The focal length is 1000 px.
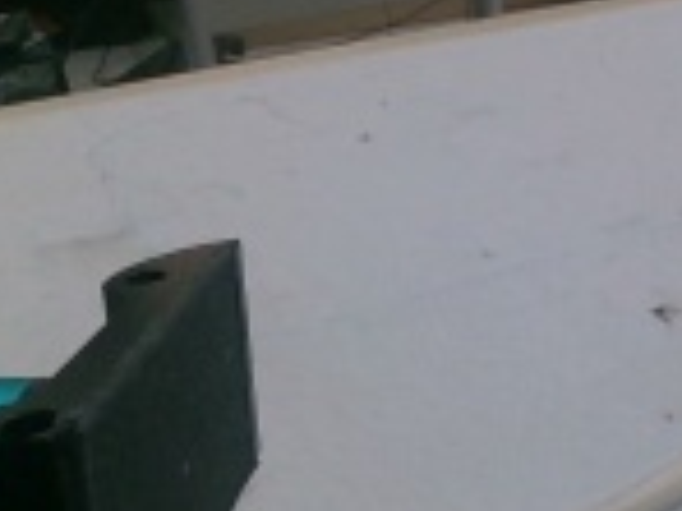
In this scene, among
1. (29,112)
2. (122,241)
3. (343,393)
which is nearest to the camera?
(343,393)

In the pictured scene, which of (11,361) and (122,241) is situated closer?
(11,361)

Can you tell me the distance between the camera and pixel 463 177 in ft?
1.118

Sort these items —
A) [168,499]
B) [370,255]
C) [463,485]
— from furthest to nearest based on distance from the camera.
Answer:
[370,255]
[463,485]
[168,499]

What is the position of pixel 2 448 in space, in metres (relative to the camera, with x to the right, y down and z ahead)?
(-0.023, 0.013, 0.073)

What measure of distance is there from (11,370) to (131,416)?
0.661 feet

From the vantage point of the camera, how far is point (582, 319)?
25.8cm

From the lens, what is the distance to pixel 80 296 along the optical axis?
0.979 feet

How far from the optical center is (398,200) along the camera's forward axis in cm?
33.0

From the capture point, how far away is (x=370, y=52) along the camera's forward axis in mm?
465

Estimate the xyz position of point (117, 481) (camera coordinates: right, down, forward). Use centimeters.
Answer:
(-1.6, 1.7, 7.8)

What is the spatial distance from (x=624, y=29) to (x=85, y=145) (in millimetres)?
246

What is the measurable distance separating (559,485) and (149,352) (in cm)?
14.2

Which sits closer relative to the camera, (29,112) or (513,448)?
(513,448)

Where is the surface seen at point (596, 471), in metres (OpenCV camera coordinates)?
(0.055, 0.047, 0.208)

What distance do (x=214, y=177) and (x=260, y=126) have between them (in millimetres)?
47

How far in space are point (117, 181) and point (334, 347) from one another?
0.452 ft

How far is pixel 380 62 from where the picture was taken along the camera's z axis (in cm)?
45.2

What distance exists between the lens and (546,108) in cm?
38.9

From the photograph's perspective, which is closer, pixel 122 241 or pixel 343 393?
pixel 343 393

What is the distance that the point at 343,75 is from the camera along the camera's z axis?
0.440m

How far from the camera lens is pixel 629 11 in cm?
48.5

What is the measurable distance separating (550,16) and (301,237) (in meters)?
0.238
